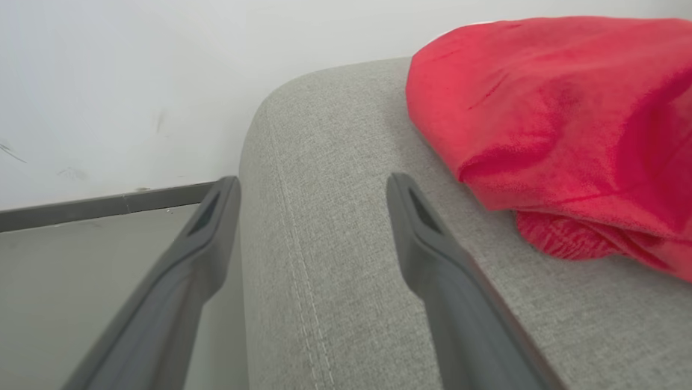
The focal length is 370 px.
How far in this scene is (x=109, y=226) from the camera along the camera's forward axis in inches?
27.07

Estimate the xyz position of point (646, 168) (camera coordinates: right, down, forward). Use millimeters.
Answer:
(105, -9, 143)

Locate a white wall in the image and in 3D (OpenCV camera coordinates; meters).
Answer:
(39, 18), at (-0.446, -0.261, 0.483)

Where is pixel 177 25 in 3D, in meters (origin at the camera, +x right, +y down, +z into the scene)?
(-0.261, -0.264, 0.549)

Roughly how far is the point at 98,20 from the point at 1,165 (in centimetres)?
33.8

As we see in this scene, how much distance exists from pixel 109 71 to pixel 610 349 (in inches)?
26.89

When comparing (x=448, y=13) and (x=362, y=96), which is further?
(x=448, y=13)

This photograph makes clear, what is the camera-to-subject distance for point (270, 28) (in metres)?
0.594

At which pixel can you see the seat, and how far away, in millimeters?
(339, 325), 176 millimeters

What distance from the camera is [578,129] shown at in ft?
0.492

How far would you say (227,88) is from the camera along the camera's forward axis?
634 mm

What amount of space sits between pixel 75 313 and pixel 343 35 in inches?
25.06

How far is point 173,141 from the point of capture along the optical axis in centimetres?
66.4

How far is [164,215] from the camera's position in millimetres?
728

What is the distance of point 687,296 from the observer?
163 mm

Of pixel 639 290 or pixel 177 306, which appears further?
pixel 639 290

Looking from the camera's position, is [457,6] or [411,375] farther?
[457,6]

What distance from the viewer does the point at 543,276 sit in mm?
174

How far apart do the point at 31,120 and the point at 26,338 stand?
1.179ft
